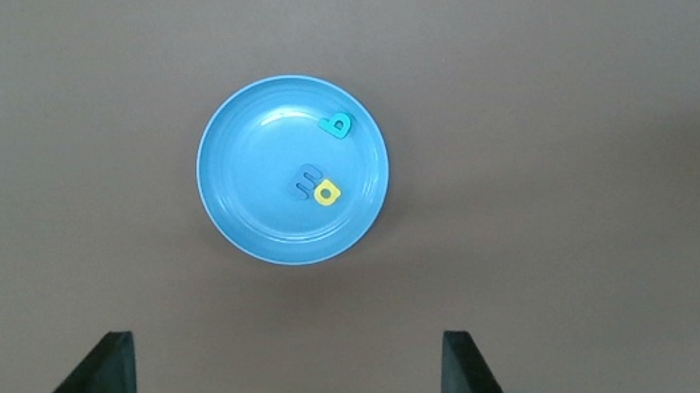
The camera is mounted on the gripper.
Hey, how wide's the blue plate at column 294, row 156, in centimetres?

I'd estimate 19.7 cm.

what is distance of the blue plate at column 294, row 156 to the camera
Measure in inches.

About 21.9 in.

